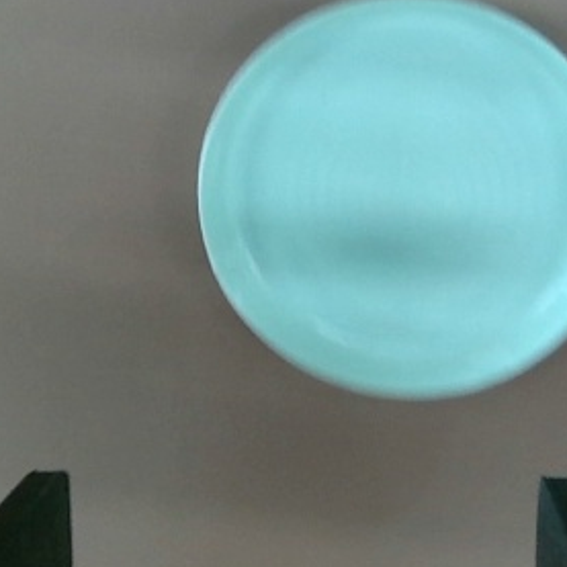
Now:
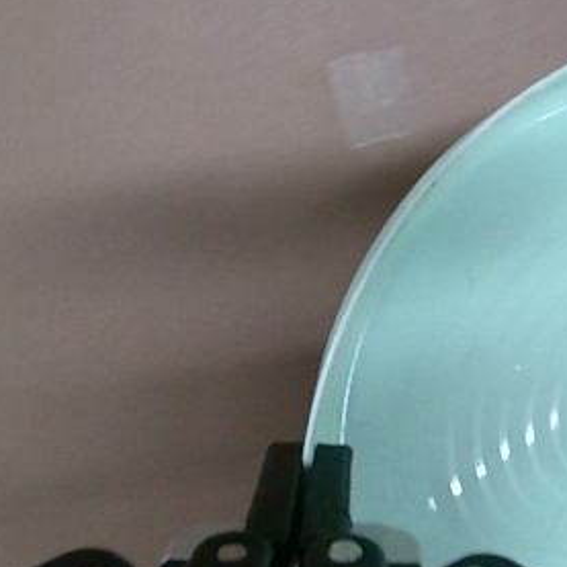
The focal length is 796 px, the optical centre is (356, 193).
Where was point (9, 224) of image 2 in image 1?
out of view
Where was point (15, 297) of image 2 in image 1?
[101, 29]
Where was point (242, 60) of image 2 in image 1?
out of view
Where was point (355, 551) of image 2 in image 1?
on the gripper
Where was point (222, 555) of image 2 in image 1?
on the gripper
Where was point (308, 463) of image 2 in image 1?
on the gripper
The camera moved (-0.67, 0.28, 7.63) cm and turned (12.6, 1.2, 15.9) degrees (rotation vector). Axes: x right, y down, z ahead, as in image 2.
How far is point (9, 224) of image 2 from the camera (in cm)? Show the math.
Match in image 1: out of view, so can't triangulate
Estimated depth ≈ 27.1 cm
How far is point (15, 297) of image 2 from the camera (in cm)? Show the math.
Match in image 1: (101, 29)
Lens distortion: small
Corrected for the turn = (101, 29) rotated by (-12.6, -1.2, -15.9) degrees = (74, 281)
Parallax in x = 74 - 15 = 59 px
Pixels from centre = 74 - 356 = -282 px
Depth = (focal length × move right - pixels from centre × move ahead) / parallax = (796 × (-0.67) - (-282) × 7.63) / 59 = (-533.32 - (-2151.66)) / 59 = 1618.34 / 59 = 27.4 cm
